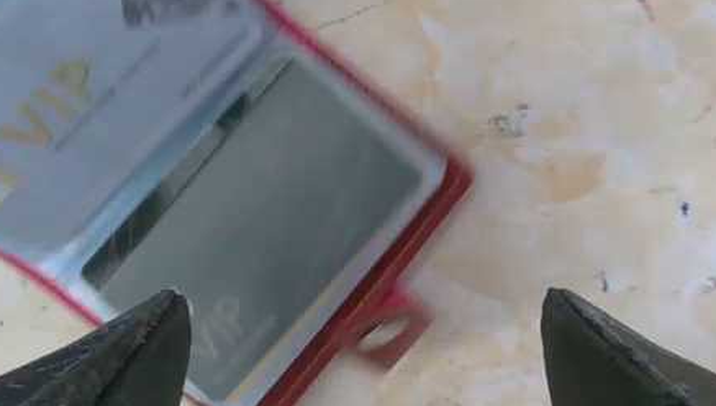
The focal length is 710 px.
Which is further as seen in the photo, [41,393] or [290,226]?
[290,226]

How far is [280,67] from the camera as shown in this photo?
7.54 inches

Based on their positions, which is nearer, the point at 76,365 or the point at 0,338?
the point at 76,365

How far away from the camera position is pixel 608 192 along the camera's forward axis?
0.21 metres

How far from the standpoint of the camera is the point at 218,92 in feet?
0.62

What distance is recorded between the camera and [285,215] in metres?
0.19

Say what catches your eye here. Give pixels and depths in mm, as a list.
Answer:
- white card (41,85): 163 mm

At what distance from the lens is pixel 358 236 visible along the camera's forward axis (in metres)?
0.20

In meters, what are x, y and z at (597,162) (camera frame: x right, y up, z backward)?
(0.072, 0.012, -0.211)

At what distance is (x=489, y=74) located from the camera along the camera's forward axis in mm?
207

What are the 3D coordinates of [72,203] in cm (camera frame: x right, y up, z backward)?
(-7.3, 0.0, -18.4)

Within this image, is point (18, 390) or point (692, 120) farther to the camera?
point (692, 120)

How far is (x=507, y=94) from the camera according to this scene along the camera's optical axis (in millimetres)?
208

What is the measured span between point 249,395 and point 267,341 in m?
0.02

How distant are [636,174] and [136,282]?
14.8 cm

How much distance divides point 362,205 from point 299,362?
0.162 feet

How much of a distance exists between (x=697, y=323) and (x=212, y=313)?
0.487 feet

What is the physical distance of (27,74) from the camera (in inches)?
6.29
